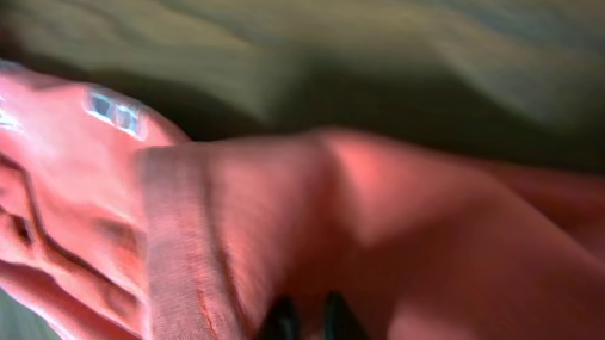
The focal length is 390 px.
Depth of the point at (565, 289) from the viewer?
8.1 cm
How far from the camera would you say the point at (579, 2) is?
8.0 cm
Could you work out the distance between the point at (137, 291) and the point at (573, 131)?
17.6 cm
